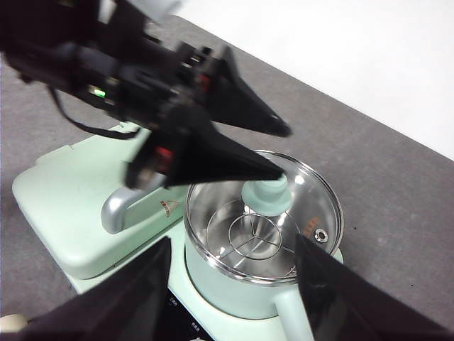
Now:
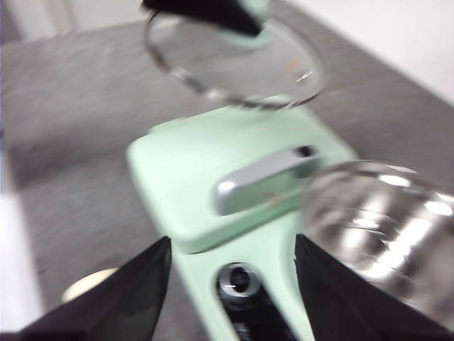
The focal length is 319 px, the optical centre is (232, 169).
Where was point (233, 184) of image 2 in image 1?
[120, 200]
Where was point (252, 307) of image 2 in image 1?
[161, 312]
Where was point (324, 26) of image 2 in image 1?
[208, 39]
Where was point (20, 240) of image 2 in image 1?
out of view
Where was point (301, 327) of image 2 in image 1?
[209, 316]
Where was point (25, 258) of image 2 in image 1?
out of view
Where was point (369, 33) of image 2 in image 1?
[247, 41]
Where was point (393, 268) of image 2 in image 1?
[277, 242]
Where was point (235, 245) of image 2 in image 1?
hidden
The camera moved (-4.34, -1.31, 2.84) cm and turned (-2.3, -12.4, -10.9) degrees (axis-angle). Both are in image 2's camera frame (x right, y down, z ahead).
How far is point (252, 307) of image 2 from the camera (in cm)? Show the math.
Match in image 1: (161, 312)
Lens distortion: small
Corrected for the turn = (161, 312) rotated by (2.3, 12.4, 10.9) degrees = (208, 284)
Parallax in x = 208 - 252 = -44 px
Pixels from centre = 208 - 232 = -24 px
Depth = (focal length * move right - pixels from centre * move ahead) / parallax = (319 * (-4.34) - (-24) * 2.84) / (-44) = (-1384.46 - (-68.16)) / (-44) = -1316.3 / (-44) = 29.9 cm
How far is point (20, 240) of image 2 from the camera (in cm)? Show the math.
Match in image 1: out of view, so can't triangulate
Estimated depth: about 39.5 cm
